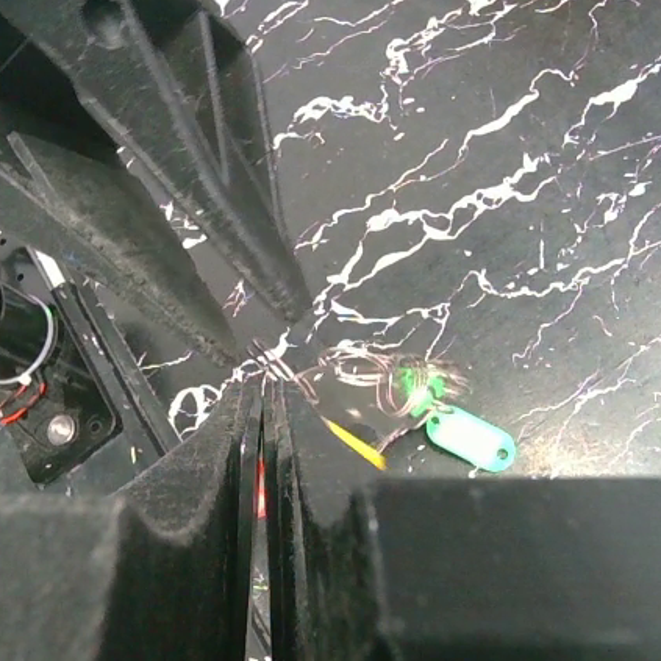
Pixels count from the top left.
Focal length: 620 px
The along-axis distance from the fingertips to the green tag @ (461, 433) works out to 3.0 inches.
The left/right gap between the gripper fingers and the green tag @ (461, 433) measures 4.3 inches to the right.
